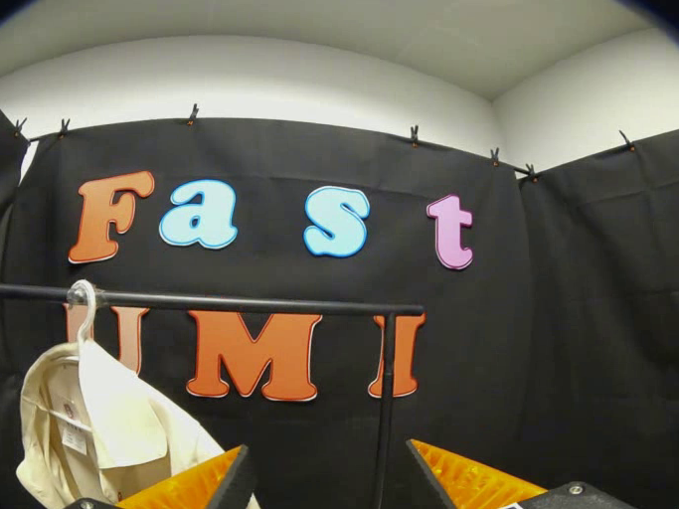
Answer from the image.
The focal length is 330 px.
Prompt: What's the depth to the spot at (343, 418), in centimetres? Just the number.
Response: 84.8

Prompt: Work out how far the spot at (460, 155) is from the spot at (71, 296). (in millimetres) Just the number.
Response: 1376

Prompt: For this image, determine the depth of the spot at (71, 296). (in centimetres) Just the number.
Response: 25.9

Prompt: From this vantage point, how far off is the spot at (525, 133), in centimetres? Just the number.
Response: 166.4

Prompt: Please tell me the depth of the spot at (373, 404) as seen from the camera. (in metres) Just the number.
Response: 0.882

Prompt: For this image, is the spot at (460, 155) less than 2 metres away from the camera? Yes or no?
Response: yes

